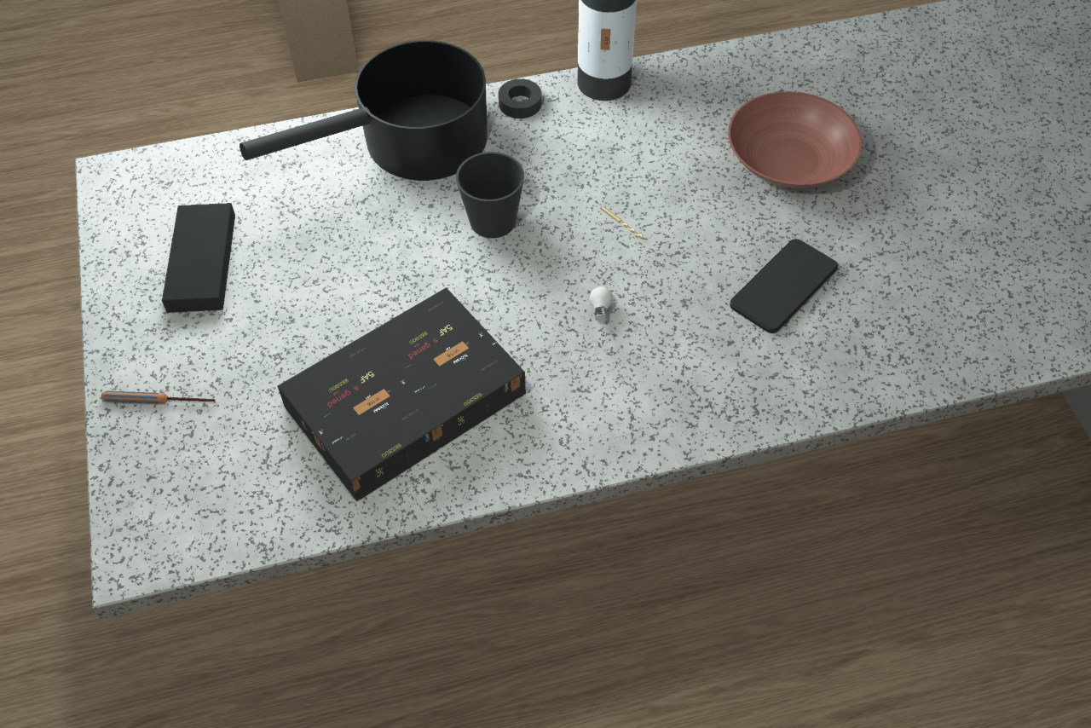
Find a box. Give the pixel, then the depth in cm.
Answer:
(199, 258), 143.0 cm

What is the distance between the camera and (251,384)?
1351mm

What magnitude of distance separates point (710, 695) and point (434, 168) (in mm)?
890

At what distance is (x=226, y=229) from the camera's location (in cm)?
145.7

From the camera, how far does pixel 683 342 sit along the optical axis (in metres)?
1.381

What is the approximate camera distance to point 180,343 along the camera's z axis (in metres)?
1.385

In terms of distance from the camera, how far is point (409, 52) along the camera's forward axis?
5.137 ft

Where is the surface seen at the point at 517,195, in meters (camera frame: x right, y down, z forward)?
(-0.034, -0.207, 1.426)

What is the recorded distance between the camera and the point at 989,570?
1877mm

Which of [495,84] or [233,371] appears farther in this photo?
[495,84]

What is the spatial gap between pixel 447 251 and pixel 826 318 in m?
0.475

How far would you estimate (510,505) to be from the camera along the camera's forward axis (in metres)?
1.257

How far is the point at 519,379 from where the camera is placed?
1308mm

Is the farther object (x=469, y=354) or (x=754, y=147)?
(x=754, y=147)

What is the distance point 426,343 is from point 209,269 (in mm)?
304

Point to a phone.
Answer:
[783,286]

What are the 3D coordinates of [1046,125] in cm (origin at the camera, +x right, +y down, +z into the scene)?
(68.6, -32.6, 158.9)

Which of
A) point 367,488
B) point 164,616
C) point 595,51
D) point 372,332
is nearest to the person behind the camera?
point 367,488

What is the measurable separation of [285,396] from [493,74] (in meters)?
1.467
